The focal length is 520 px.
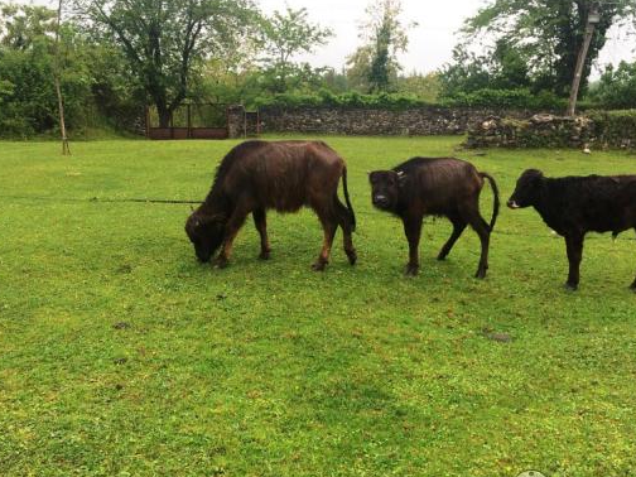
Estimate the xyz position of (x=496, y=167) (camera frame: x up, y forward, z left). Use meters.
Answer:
(2.04, 14.91, -5.11)

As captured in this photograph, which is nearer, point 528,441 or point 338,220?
point 528,441

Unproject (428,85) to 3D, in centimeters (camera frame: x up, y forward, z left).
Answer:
(1499, 5102, -1080)

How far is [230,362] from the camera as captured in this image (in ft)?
13.9

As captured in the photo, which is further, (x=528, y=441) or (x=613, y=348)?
(x=613, y=348)

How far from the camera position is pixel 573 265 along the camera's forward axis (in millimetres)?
6096

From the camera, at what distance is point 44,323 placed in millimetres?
4847

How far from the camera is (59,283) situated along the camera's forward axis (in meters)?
5.88

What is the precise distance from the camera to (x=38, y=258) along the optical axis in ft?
22.0

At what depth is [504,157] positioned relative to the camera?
16.9m

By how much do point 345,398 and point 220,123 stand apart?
28964 mm

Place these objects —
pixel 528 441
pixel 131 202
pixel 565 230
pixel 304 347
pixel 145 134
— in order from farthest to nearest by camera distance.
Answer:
pixel 145 134
pixel 131 202
pixel 565 230
pixel 304 347
pixel 528 441

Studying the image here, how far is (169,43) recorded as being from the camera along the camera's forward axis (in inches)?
1186

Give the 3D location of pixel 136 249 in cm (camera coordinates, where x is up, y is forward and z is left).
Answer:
(-15, 725, 250)

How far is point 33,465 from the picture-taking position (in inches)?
120

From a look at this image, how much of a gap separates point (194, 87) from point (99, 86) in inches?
214

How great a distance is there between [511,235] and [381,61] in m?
32.4

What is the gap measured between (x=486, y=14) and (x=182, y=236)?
85.9ft

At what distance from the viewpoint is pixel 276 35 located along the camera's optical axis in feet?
119

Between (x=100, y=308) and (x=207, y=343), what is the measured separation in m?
1.41

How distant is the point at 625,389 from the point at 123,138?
27.7 meters

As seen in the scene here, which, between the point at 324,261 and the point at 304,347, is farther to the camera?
the point at 324,261

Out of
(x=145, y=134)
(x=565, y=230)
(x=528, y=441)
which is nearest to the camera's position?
(x=528, y=441)
